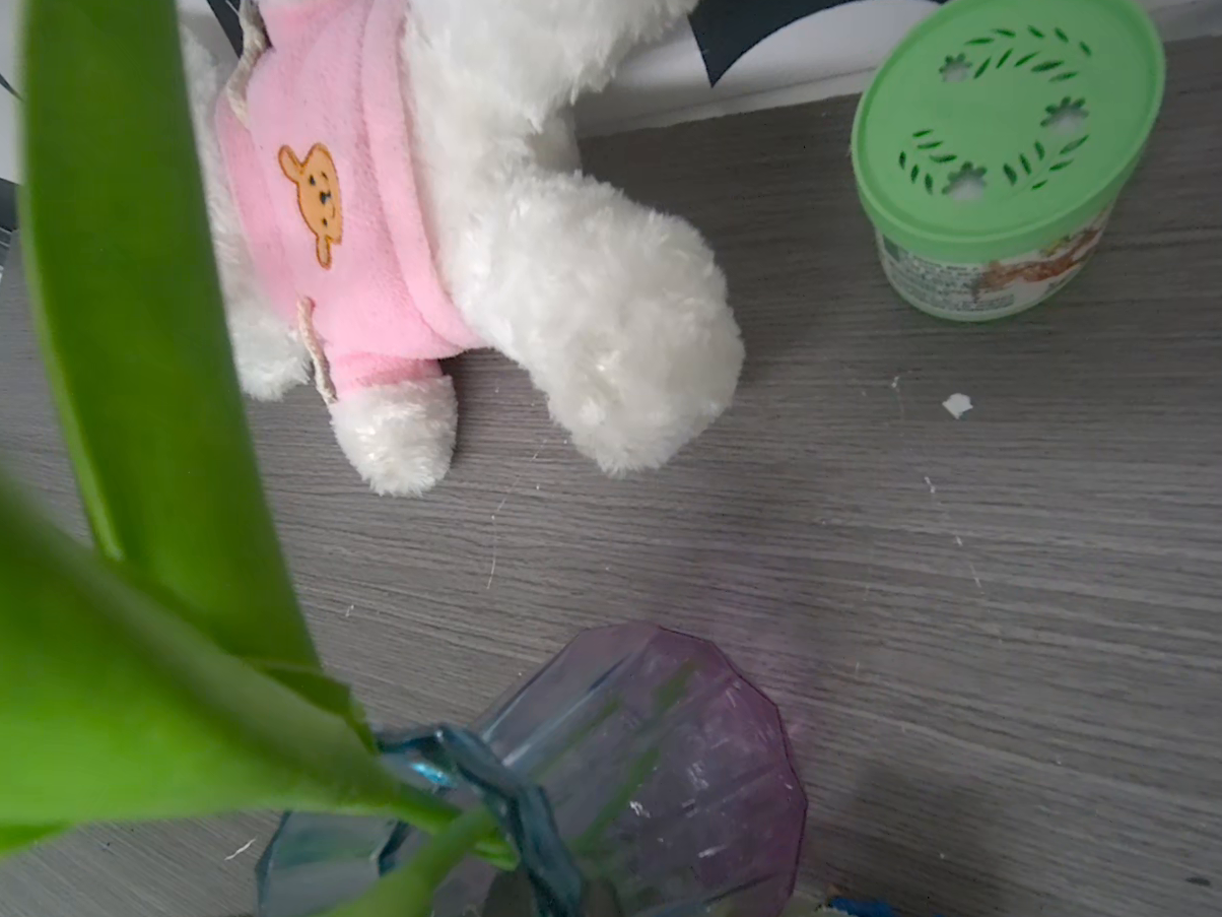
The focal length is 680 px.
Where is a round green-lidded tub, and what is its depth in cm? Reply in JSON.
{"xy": [1005, 109], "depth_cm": 17.1}
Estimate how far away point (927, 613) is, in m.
0.207
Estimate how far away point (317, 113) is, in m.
0.236
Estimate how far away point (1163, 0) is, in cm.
20.9
